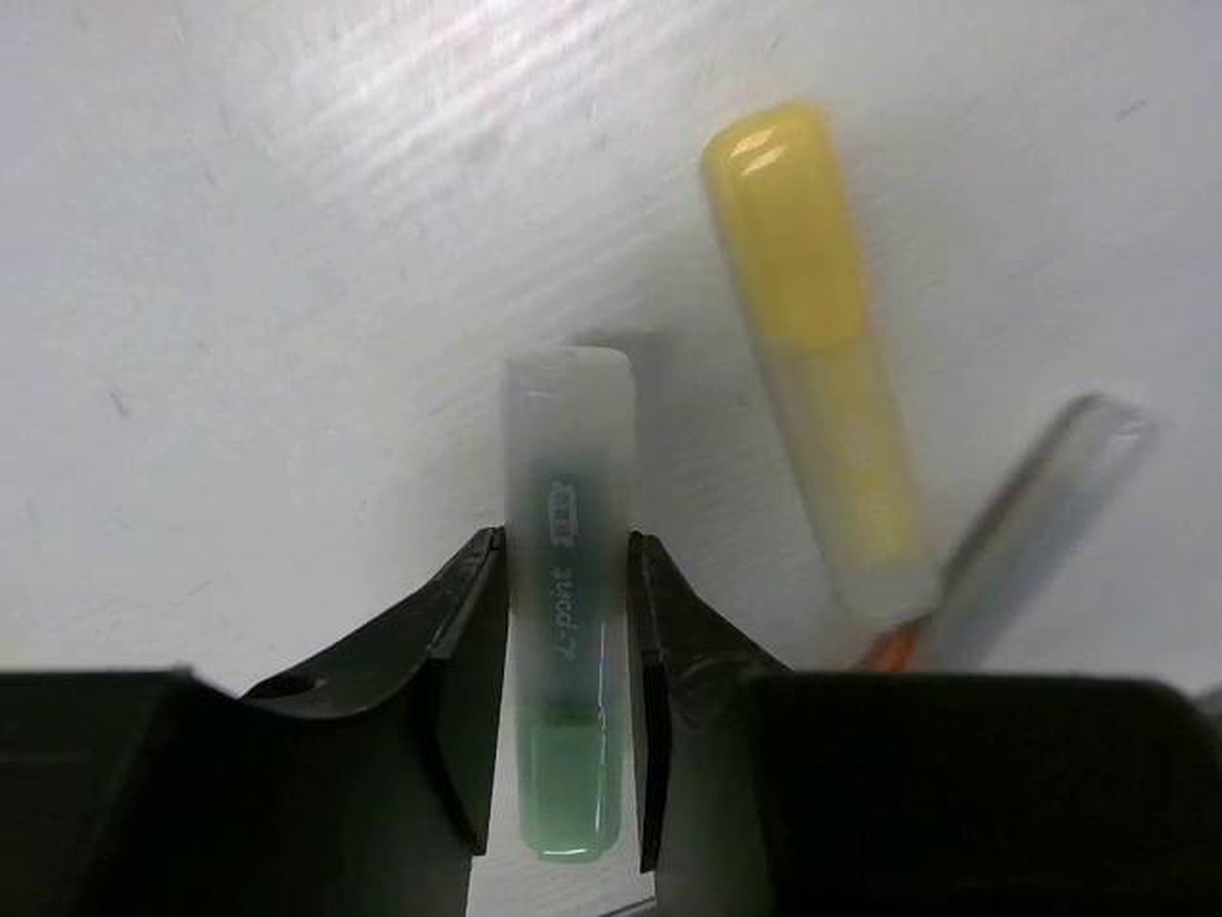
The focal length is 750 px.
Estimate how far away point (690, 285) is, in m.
0.160
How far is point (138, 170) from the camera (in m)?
0.153
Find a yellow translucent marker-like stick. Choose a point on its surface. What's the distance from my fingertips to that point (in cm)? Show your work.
Where the fingertips would meet: at (570, 550), depth ≈ 14.9 cm
Yellow translucent marker-like stick: at (770, 167), depth ≈ 13.9 cm
Forward = object depth - fingertip depth = 13.9 - 14.9 = -1.0 cm
Right of the fingertips ≈ 3.8 cm
Down from the fingertips ≈ -7.2 cm
Distance = sqrt(forward^2 + right^2 + down^2) = sqrt((-1.0)^2 + 3.8^2 + (-7.2)^2) = 8.2 cm
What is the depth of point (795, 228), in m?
0.142
